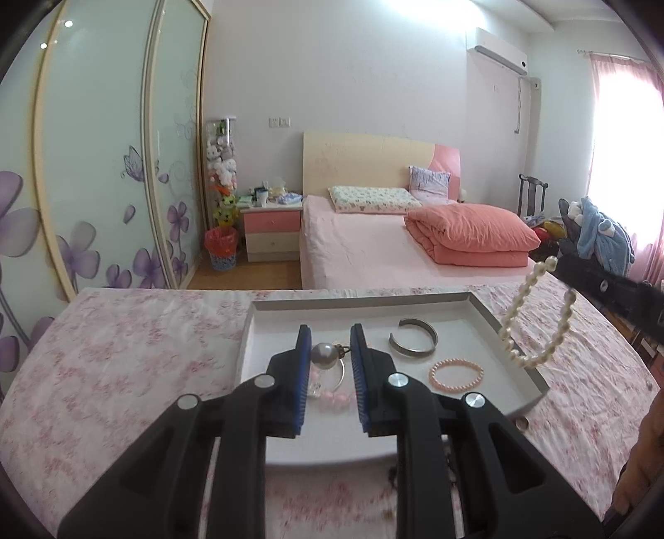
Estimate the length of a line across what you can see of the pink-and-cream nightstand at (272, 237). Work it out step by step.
Physical span ≈ 45.7 cm
Edge pixels: (271, 202), (274, 260)
Span in the image = √((274 - 271)² + (260 - 202)²) = 58 px
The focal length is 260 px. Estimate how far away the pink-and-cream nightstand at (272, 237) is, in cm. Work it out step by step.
Depth = focal length × physical span / span in the image = 260 × 45.7 / 58 = 204.9 cm
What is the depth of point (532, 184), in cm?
187.2
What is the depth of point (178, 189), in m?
1.484
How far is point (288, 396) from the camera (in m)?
0.074
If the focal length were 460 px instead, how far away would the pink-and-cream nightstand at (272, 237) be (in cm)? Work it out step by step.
Depth = focal length × physical span / span in the image = 460 × 45.7 / 58 = 362.4 cm
